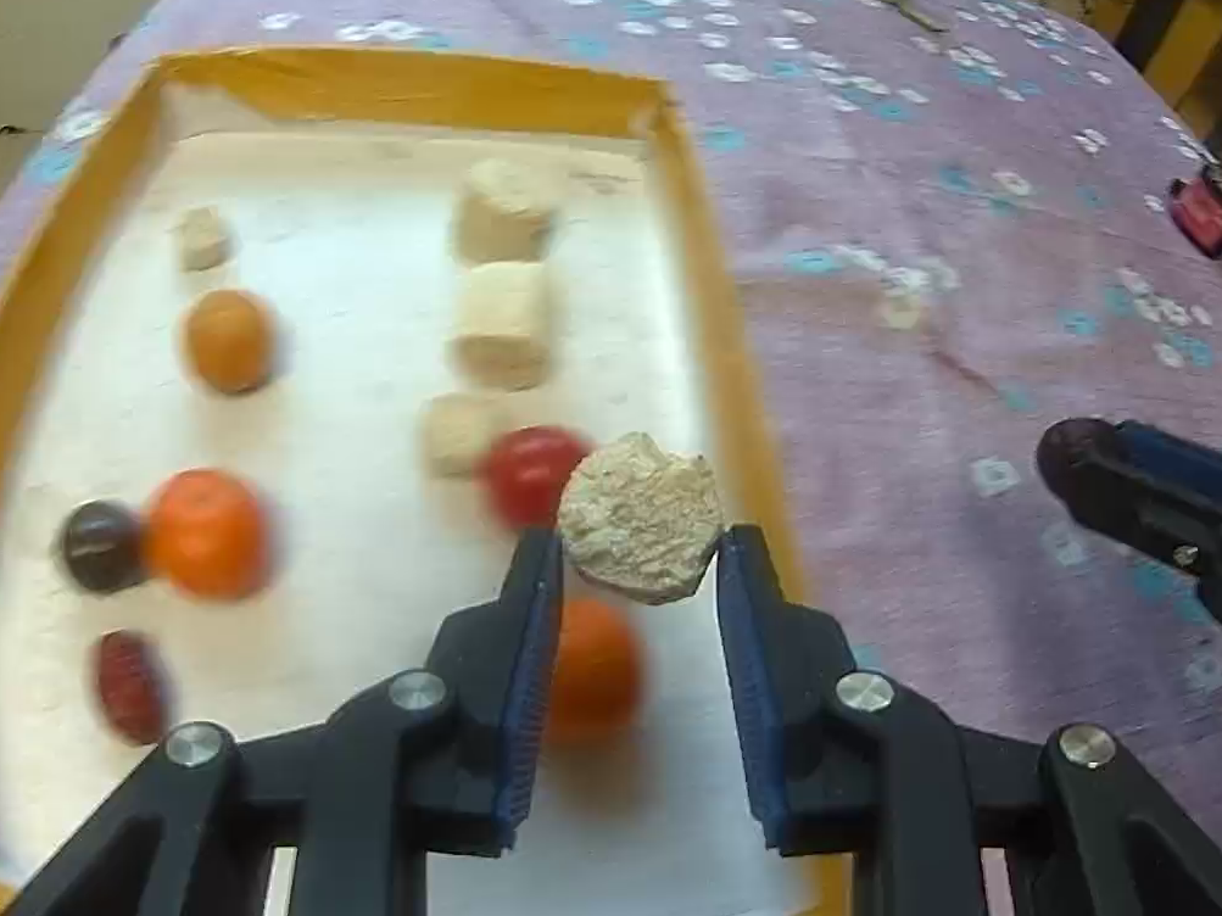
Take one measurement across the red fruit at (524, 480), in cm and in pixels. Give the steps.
True size: about 2.9 cm
Opposite edges: (504, 521), (551, 426)
Size in the image = sqrt((551 - 504)^2 + (521 - 426)^2) = 106 px
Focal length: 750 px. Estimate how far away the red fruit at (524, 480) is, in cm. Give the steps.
Depth = focal length * true size / size in the image = 750 * 2.9 / 106 = 20.5 cm
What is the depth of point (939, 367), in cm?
29.2
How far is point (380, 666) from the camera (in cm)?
17.5
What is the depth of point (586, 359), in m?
0.255
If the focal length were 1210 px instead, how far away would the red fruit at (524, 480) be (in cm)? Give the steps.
Depth = focal length * true size / size in the image = 1210 * 2.9 / 106 = 33.1 cm
